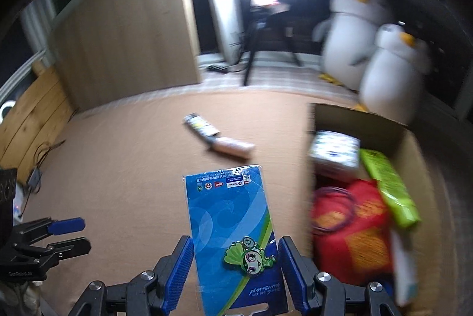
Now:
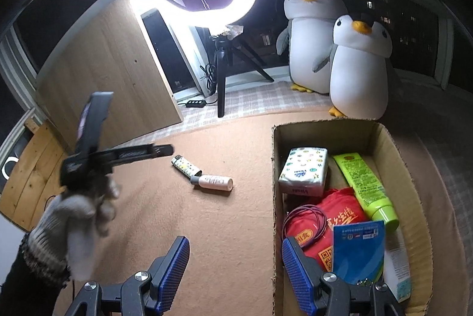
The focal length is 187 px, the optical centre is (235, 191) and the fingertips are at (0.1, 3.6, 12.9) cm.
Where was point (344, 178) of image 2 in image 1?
[367, 171]
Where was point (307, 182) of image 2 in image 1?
[341, 164]
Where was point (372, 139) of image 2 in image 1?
[397, 142]
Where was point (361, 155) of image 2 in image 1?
[383, 154]
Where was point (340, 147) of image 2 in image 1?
[366, 142]
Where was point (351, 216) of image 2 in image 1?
[377, 208]
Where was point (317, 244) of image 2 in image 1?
[344, 228]
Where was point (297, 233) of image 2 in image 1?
[325, 213]
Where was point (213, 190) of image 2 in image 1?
[229, 155]
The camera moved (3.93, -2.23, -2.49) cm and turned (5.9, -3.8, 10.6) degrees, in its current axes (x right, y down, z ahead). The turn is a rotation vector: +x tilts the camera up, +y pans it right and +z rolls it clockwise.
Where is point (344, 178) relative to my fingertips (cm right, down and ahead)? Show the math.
In image 1: (367, 171)
Lens distortion: too large to triangulate
Depth by eye ≈ 23.3 cm
Right of the camera ≈ 15.6 cm
Down from the camera ≈ -1.9 cm
From the fingertips = (right, down, depth) − fingertips = (15.6, -1.9, 23.3) − (0.1, 3.6, 12.9) = (15.5, -5.5, 10.4) cm
If I closed now, would that point be between the fingertips? no
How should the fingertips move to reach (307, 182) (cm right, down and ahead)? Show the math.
In image 1: (341, 164)
Lens distortion: too large to triangulate
Depth by eye ≈ 20.0 cm
Right of the camera ≈ 8.2 cm
Down from the camera ≈ -1.1 cm
From the fingertips = (right, down, depth) − fingertips = (8.2, -1.1, 20.0) − (0.1, 3.6, 12.9) = (8.1, -4.7, 7.1) cm
If I closed now, would that point be between the fingertips? no
